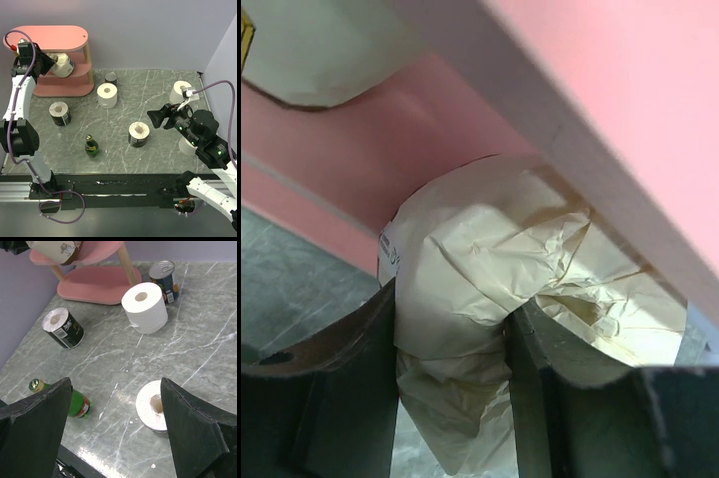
Q: Of the two, the spot at (349, 464) and the cream roll at pixel (476, 289), which is closest to the camera?
A: The spot at (349, 464) is in front.
Q: distance camera the spot at (625, 450)
A: Roughly 3.9 cm.
Q: For the spot at (348, 63) and the spot at (558, 225), which is farther from the camera?
A: The spot at (348, 63) is farther.
